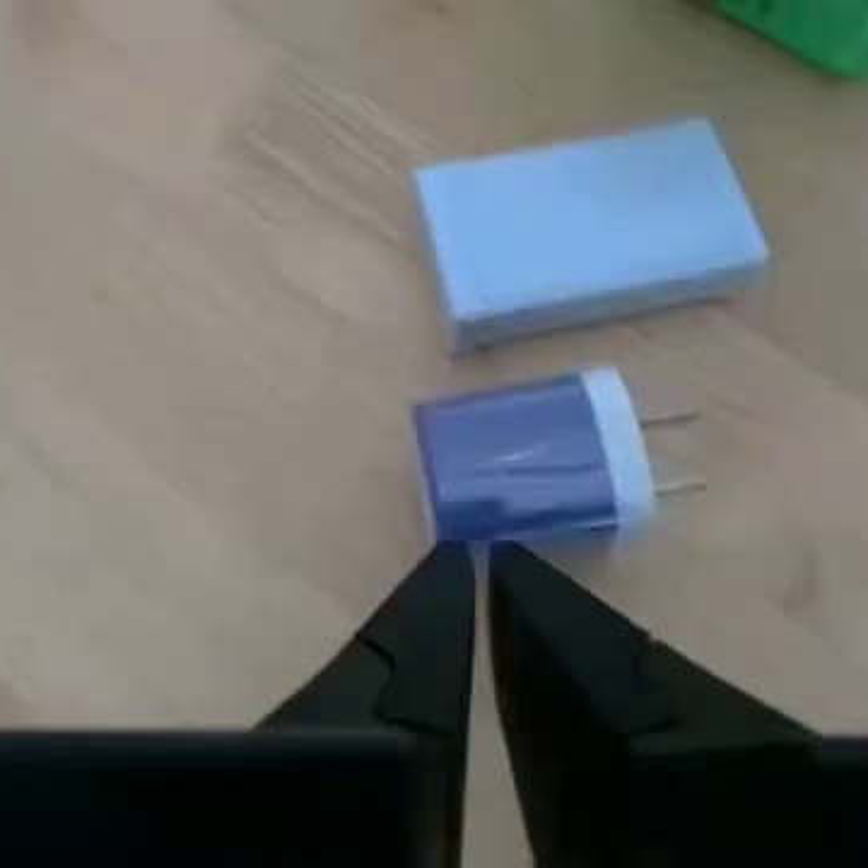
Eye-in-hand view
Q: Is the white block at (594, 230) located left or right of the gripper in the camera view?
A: Right
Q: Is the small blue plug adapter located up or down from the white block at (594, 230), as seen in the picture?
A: Down
